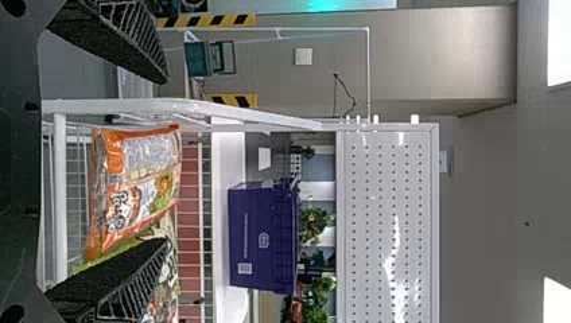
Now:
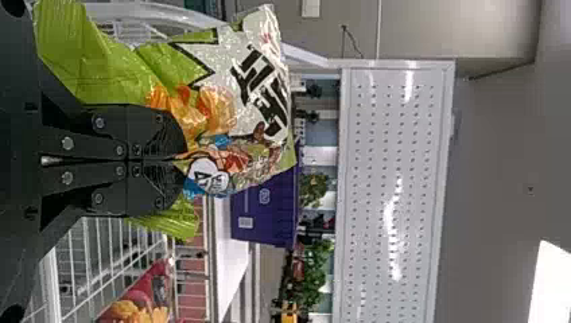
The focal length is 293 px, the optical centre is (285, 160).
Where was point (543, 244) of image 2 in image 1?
[546, 281]
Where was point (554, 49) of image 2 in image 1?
[532, 91]
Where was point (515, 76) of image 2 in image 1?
[500, 114]
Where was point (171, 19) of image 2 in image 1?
[185, 110]
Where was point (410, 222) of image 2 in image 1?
[408, 275]
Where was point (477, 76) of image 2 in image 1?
[465, 114]
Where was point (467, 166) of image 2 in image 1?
[464, 201]
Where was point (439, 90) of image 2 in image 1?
[427, 150]
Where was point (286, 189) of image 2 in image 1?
[285, 231]
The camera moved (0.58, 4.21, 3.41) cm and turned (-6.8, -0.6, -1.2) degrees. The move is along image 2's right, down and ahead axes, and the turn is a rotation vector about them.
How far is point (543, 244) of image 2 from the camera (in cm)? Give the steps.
In image 1: (546, 281)
Lens distortion: small
Without the rotation = (546, 281) rotated by (6.8, 0.6, 1.2) degrees = (538, 248)
Shift in x = 538 - 543 = -5 px, too small to triangulate
Depth by eye ~ 182.1 cm
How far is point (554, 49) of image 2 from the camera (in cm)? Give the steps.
In image 1: (532, 91)
Lens distortion: small
Without the rotation = (532, 91) rotated by (6.8, 0.6, 1.2) degrees = (548, 58)
Shift in y = 58 - 49 = 9 px, too small to triangulate
Depth by eye ~ 182.8 cm
